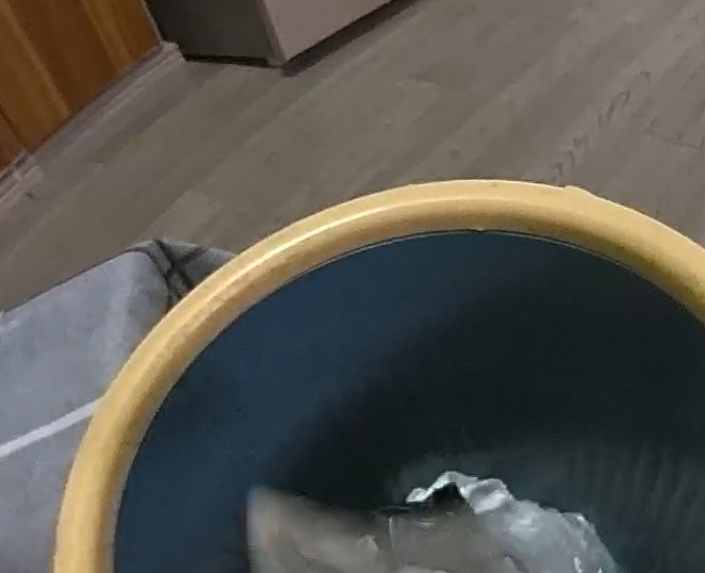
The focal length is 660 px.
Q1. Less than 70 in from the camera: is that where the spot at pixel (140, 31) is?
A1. Yep

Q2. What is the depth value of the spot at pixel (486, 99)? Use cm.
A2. 80.5 cm

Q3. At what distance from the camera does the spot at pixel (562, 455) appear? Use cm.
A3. 33.8 cm

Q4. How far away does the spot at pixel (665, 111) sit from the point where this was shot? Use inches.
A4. 27.9 in

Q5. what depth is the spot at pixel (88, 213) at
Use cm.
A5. 89.7 cm

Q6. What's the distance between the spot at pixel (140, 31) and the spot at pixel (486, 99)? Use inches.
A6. 23.4 in

